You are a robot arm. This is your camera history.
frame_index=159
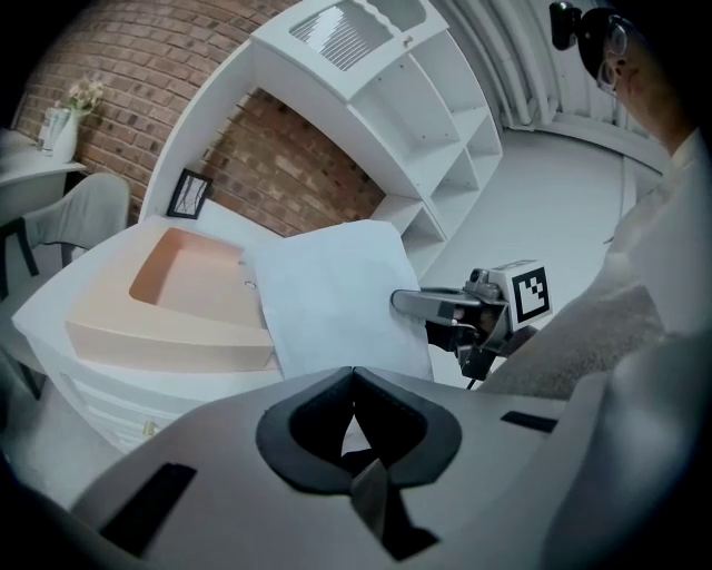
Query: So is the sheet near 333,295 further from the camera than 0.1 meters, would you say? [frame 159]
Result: Yes.
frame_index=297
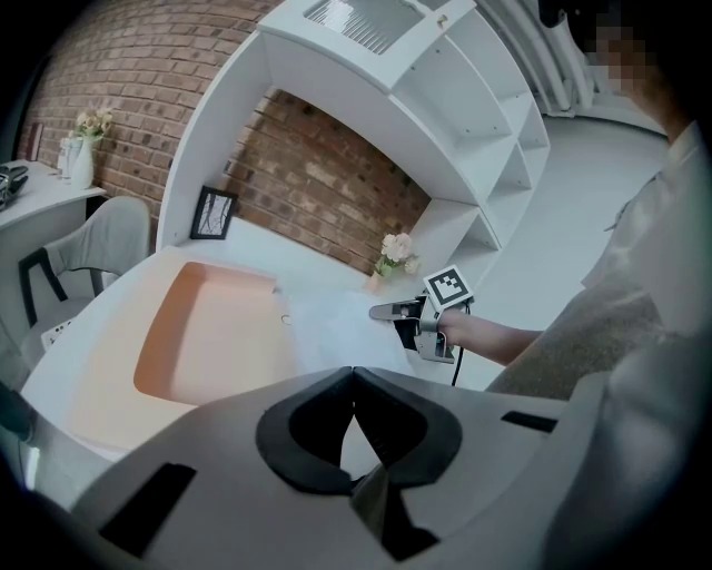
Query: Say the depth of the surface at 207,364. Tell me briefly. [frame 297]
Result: 0.176 meters.
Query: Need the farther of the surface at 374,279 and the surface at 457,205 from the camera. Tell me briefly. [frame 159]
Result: Probably the surface at 457,205.
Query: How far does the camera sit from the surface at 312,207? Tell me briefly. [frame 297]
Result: 0.594 meters from the camera.
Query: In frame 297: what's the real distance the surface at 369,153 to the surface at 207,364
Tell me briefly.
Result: Somewhere around 0.760 meters.
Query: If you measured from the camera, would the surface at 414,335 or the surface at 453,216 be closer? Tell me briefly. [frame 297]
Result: It looks like the surface at 414,335 is nearer.
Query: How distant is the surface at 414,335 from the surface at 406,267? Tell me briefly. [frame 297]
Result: Estimated: 0.268 meters.
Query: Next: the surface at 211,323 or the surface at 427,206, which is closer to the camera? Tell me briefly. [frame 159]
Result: That's the surface at 211,323.
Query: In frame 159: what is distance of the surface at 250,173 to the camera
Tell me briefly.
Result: Roughly 0.525 meters from the viewpoint.
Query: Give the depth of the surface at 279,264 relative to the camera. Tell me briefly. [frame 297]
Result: Close to 0.552 meters.
